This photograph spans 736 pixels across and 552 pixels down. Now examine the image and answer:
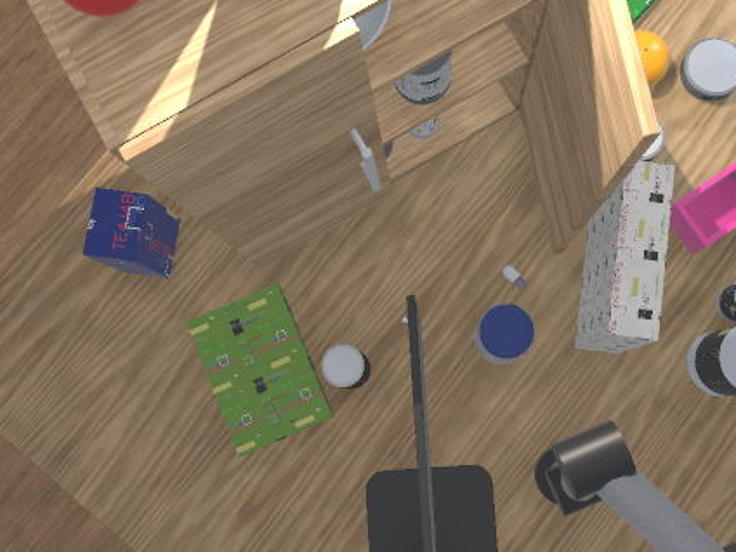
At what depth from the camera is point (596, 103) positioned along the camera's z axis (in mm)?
894

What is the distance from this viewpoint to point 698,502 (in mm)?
1306

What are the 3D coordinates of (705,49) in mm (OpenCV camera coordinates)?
(472, -317, 1349)

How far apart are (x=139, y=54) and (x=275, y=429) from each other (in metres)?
0.663

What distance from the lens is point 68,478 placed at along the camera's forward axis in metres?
1.368

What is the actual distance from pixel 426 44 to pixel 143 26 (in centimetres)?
30.8

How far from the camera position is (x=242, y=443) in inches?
52.41

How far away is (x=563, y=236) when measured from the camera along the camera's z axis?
123.8cm

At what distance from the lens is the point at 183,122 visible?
78.2cm

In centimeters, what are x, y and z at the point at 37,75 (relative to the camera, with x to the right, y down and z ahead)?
(-72.0, -43.7, 216.8)

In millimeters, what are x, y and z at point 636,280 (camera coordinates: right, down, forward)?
(298, 5, 1083)

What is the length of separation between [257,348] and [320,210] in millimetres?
220

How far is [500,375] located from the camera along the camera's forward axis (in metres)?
1.345

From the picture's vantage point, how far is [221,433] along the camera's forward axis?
1.362m

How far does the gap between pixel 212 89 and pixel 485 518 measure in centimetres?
76.0

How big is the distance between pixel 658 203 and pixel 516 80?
29.6cm

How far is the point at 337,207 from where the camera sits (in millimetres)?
1289
